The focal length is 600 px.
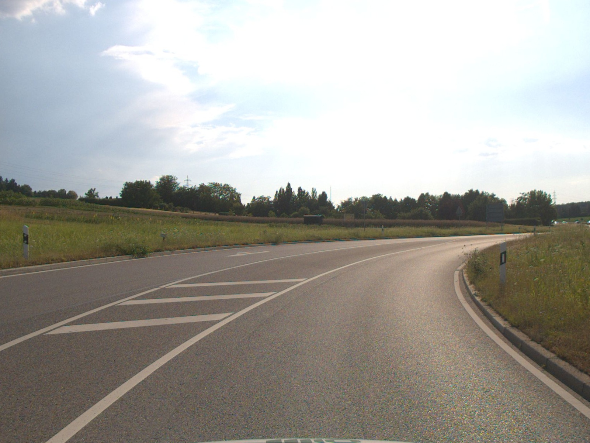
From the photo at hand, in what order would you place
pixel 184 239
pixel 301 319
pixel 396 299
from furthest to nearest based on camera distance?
pixel 184 239 > pixel 396 299 > pixel 301 319

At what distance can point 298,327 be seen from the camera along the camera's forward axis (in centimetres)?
866

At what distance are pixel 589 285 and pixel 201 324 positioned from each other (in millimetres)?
6232

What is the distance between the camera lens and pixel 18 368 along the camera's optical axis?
18.9 feet

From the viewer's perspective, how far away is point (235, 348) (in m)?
7.08

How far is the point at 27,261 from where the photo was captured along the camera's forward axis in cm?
1568

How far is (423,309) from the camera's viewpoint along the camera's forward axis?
1096 cm

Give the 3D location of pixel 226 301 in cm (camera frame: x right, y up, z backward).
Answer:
(-128, -141, -1106)

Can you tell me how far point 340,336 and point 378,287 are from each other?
5978mm

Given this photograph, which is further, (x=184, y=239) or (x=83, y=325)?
(x=184, y=239)

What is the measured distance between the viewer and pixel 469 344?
7.90 m

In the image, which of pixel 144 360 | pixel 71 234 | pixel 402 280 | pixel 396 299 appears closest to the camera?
pixel 144 360

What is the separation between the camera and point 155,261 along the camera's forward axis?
65.1 ft

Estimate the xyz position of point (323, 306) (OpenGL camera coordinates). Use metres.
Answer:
(0.51, -1.45, -10.66)

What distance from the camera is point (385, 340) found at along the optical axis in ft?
25.9

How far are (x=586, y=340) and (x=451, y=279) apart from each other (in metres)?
9.66

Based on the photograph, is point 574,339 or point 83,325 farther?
point 83,325

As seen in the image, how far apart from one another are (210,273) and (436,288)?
19.9 feet

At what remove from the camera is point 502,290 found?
11.6m

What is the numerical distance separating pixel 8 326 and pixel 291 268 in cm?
1143

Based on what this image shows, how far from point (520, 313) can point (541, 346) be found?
5.55 ft

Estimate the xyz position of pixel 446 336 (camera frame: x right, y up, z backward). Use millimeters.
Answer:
(2117, -1522, -8376)

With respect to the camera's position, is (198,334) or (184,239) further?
(184,239)
